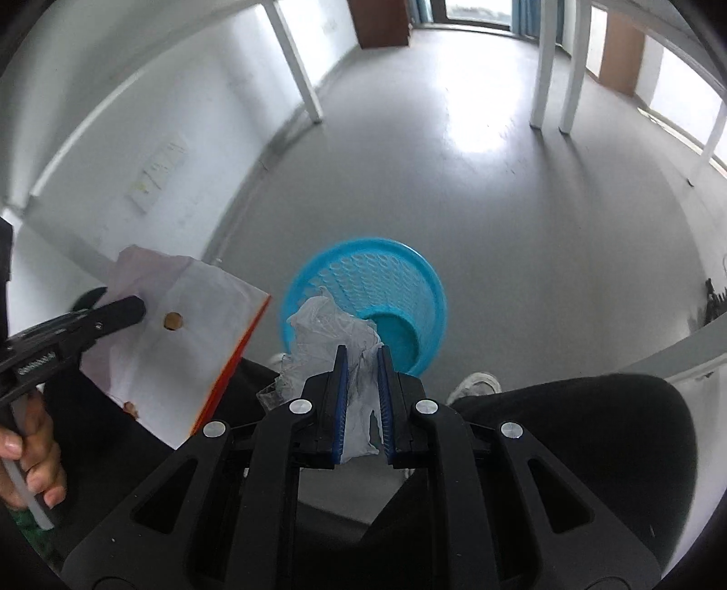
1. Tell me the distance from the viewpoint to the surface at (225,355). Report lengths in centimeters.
15.5
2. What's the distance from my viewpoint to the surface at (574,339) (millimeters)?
535
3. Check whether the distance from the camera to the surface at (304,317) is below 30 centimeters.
yes
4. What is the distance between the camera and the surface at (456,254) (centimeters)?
70.7
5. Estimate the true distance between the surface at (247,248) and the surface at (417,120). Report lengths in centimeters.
85.7
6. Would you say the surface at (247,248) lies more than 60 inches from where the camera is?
no
